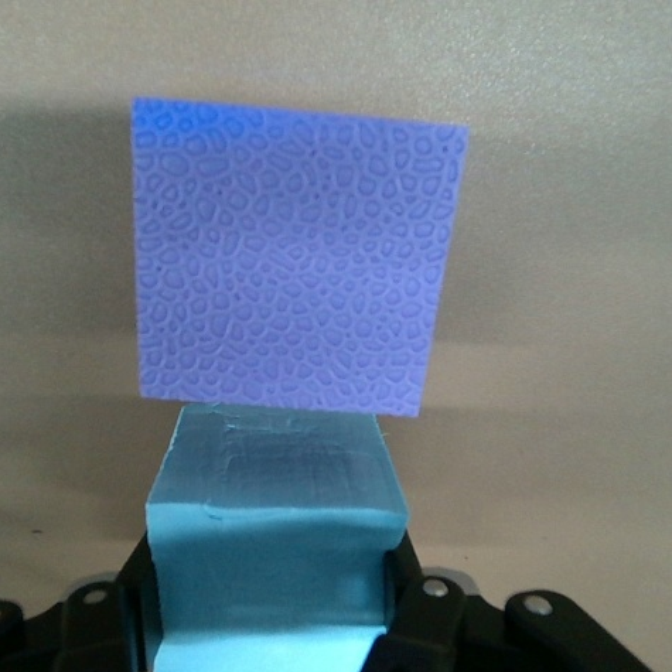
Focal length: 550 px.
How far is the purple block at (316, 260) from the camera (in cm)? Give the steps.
Physical size ≈ 6.0 cm
Endpoints: (136, 247), (444, 270)
Size in pixels = √((444 - 136)² + (270 - 247)²) = 309 px
Distance from the camera = focal length · physical size / size in pixels = 550 · 6.0 / 309 = 10.7 cm
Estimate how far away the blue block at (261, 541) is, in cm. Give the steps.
Physical size ≈ 5.9 cm
Endpoints: (149, 541), (399, 541)
Size in pixels = 399 - 149 = 250 px
Distance from the camera = focal length · physical size / size in pixels = 550 · 5.9 / 250 = 13.0 cm
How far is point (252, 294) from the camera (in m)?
0.109
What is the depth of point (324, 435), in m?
0.159
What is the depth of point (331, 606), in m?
0.137
